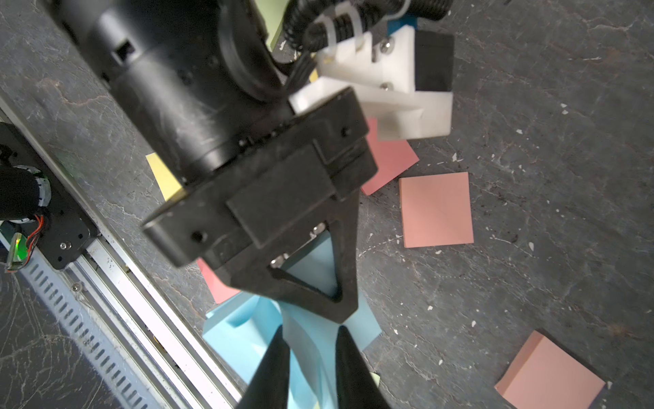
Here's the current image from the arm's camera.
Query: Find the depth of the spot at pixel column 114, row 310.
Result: It's roughly 29.9 centimetres from the lens.
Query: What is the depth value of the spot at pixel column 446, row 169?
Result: 27.1 centimetres or so.
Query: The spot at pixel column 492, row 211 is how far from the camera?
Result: 26.6 centimetres.
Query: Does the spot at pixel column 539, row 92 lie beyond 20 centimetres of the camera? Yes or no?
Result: yes
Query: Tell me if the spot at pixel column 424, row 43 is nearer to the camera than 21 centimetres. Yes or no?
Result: yes
